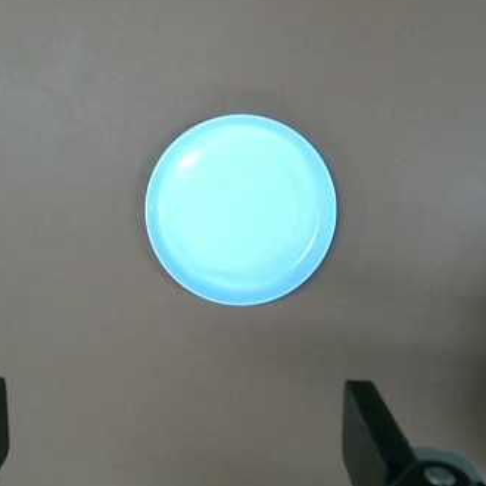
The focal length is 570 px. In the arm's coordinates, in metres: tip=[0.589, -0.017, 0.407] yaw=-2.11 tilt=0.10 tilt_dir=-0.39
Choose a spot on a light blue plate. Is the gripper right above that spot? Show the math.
Light blue plate: at (240, 208)
Spot straight below the gripper: (208, 264)
Gap right in the picture ≈ 0.034 m
Gap up in the picture ≈ 0.056 m
Picture right, in the arm's axes = (cos(yaw), sin(yaw)) = (cos(-2.11), sin(-2.11)) = (-0.513, -0.858)
Picture up, in the arm's axes = (-sin(yaw), cos(yaw)) = (0.858, -0.513)
Move = gap right · picture right + gap up · picture up = 0.034 · (-0.513, -0.858) + 0.056 · (0.858, -0.513) = (0.031, -0.058) m
Goal = tip + move = (0.589, -0.017) + (0.031, -0.058) = (0.620, -0.075) m
Length of the move = √(0.031² + (-0.058)²) = 0.066 m
Lined up (within 0.02 m)? 0.066 ≥ 0.02, so no
